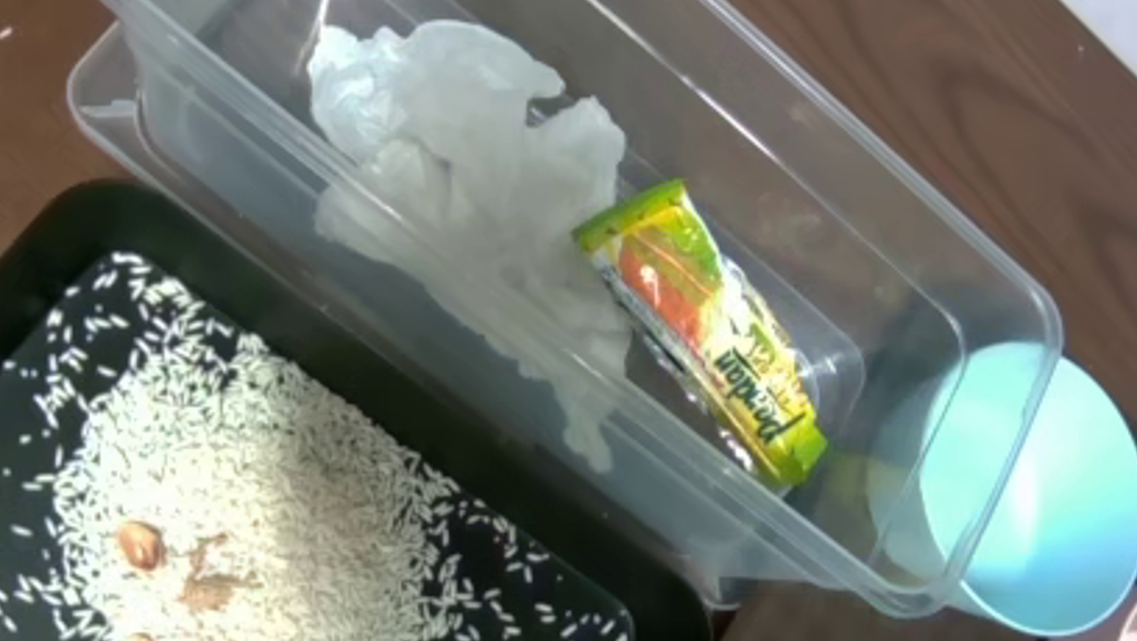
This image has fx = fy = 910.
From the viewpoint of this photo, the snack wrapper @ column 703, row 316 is 36.2 cm away.
